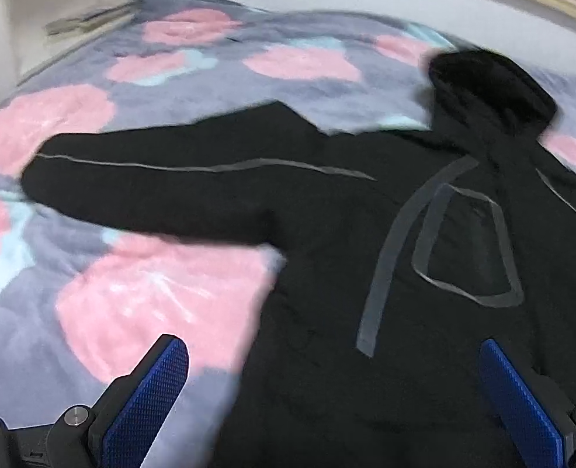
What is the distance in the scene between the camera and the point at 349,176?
1.224 ft

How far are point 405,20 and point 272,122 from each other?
27.46 inches

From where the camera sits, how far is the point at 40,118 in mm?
509

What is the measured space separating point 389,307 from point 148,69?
0.674 meters

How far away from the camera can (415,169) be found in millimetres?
408

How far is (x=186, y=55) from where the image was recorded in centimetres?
73.0

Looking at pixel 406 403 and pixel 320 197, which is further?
pixel 320 197

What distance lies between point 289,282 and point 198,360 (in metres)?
0.091

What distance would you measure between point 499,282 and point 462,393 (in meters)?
0.129

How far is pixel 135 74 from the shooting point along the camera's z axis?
0.644 metres

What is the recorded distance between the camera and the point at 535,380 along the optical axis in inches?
2.80

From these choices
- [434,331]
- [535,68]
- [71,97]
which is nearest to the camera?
[434,331]

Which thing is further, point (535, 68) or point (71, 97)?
point (535, 68)

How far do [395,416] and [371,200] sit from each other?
21.6 cm

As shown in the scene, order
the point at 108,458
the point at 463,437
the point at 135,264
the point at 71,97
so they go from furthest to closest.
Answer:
1. the point at 71,97
2. the point at 135,264
3. the point at 463,437
4. the point at 108,458

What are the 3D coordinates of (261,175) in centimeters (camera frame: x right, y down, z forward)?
(-2.7, -5.8, 35.9)

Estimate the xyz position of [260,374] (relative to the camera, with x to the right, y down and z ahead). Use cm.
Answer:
(-1.9, 8.9, 21.8)

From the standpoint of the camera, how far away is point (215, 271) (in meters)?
0.309

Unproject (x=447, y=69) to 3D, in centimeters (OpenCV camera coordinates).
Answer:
(27.1, -28.9, 53.8)

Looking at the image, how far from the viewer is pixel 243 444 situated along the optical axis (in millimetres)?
185

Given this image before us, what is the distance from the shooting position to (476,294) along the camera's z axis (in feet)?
0.935

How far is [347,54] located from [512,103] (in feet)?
1.202

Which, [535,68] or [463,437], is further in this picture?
[535,68]
